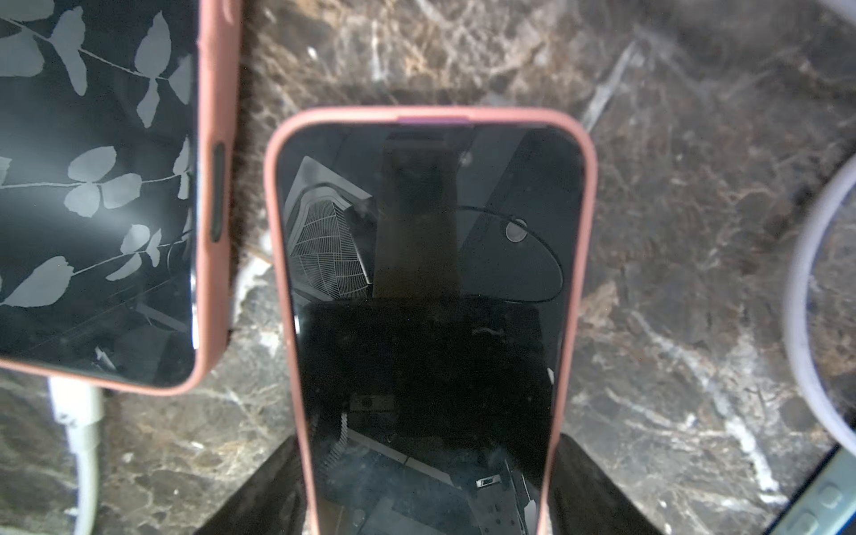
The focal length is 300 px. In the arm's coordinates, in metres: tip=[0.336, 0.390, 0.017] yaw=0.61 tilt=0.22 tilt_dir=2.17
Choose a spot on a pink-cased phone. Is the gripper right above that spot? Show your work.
Pink-cased phone: pixel (218, 38)
Spot straight below the gripper: (424, 439)
Error right in the image ≈ -0.042 m
Error up in the image ≈ 0.100 m
Image right, in the arm's axes = (cos(yaw), sin(yaw)) = (cos(0.61), sin(0.61)) = (0.820, 0.573)
Image up, in the arm's axes = (-sin(yaw), cos(yaw)) = (-0.573, 0.820)
Move = error right × image right + error up × image up = -0.042 × (0.820, 0.573) + 0.100 × (-0.573, 0.820) = (-0.092, 0.058) m
New position = tip + move = (0.336, 0.390) + (-0.092, 0.058) = (0.244, 0.448) m
Distance to move = √((-0.092)² + 0.058²) = 0.109 m
Lined up (within 0.02 m)? 0.109 ≥ 0.02, so no
